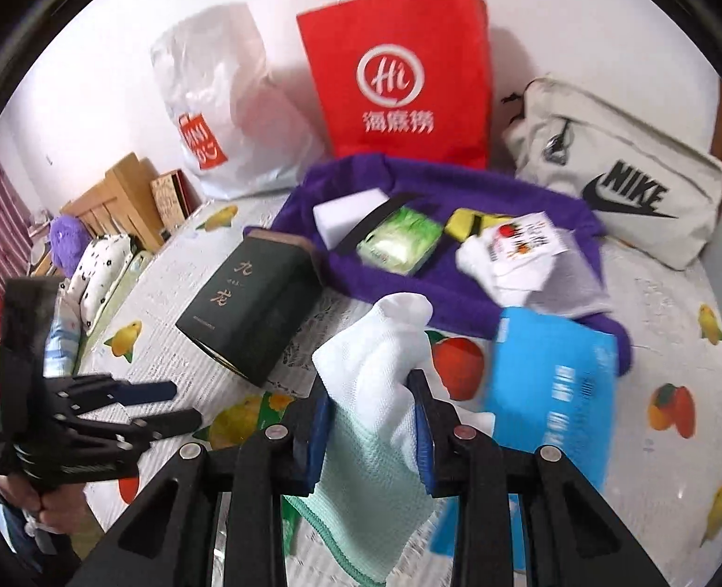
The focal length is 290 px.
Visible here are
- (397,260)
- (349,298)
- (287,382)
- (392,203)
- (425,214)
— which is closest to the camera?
(287,382)

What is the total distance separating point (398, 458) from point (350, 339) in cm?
5.1

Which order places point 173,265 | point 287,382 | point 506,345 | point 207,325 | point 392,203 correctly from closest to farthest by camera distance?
1. point 506,345
2. point 207,325
3. point 287,382
4. point 392,203
5. point 173,265

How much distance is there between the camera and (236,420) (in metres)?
0.209

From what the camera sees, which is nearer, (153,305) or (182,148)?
(153,305)

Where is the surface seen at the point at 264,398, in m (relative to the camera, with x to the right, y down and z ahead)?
(-0.081, 0.087, 0.220)

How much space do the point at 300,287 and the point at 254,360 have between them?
0.237 feet

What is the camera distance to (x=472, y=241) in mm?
235

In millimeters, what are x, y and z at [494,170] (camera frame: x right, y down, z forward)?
(213, -201, 397)

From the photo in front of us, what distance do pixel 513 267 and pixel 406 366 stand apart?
15.3 cm

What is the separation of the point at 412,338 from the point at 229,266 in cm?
18.9

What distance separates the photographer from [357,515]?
0.085m

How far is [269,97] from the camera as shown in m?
0.327

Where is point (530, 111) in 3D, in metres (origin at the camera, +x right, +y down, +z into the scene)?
(0.213, -0.236, 0.267)

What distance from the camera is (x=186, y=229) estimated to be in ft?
1.424

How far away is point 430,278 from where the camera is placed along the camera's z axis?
260 millimetres

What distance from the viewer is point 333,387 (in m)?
0.104

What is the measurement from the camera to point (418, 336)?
11.5 cm

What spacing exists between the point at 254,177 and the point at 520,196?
372mm

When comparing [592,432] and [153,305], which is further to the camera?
[153,305]

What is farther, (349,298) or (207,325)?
(349,298)

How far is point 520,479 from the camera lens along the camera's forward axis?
0.059 m

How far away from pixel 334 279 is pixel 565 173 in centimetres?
29.7
